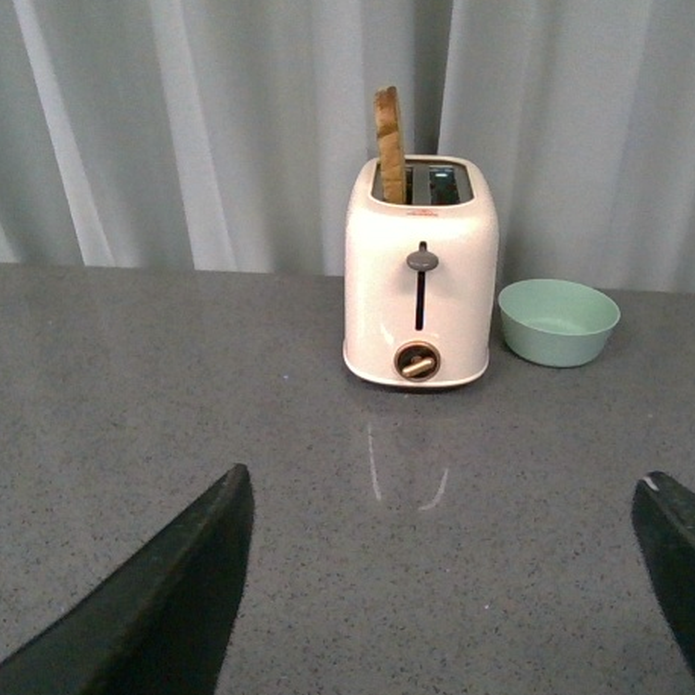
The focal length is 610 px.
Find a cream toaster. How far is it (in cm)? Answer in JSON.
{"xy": [421, 258], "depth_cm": 45.7}
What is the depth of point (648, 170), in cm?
69.3
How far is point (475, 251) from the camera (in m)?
0.482
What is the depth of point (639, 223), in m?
0.730
